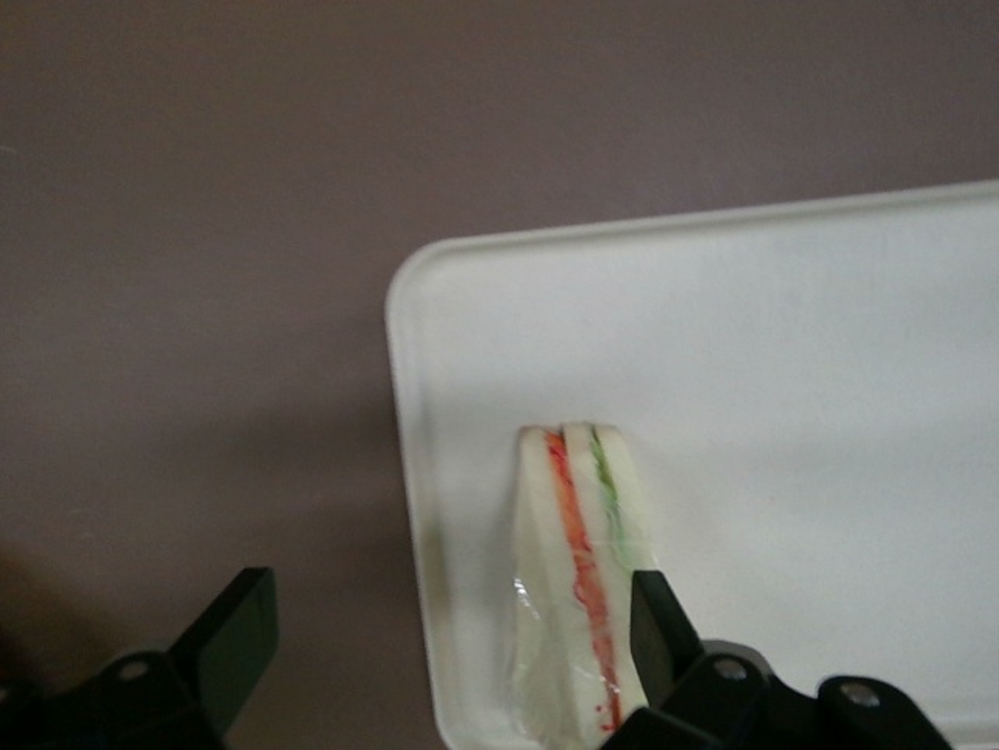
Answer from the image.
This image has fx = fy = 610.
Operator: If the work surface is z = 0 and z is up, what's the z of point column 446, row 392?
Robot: Its height is 0mm.
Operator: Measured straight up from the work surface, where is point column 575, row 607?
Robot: Its height is 67mm.
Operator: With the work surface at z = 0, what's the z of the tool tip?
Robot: The tips are 135mm up.
